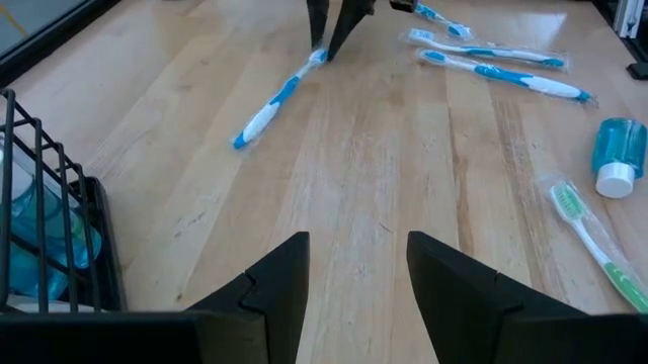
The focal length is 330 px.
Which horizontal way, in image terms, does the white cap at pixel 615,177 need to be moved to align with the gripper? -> left
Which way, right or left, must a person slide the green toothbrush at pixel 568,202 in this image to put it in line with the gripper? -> left
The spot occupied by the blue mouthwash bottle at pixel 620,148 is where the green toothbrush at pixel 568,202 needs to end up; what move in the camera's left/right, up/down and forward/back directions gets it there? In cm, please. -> right by 6.8, up by 4.5, forward by 3.2
